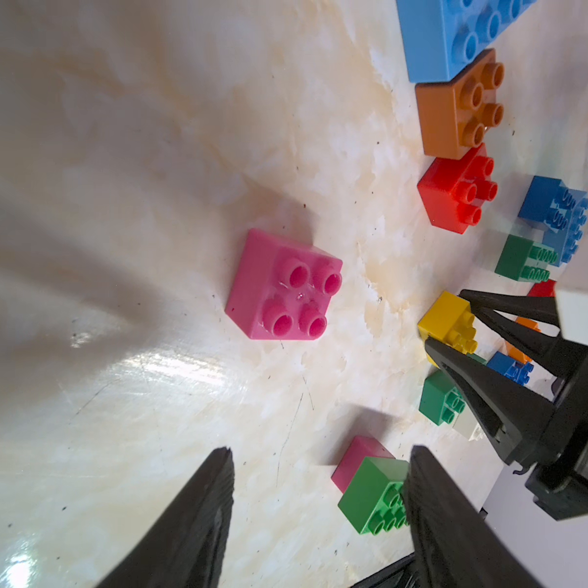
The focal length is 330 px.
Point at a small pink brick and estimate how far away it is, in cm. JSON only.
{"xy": [288, 280], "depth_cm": 10.1}
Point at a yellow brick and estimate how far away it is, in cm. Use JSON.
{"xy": [445, 323], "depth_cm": 21.2}
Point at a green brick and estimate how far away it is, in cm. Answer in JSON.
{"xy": [370, 503], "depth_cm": 17.7}
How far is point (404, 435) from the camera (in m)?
0.266
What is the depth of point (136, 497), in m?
0.122
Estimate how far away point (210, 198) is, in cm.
10.1
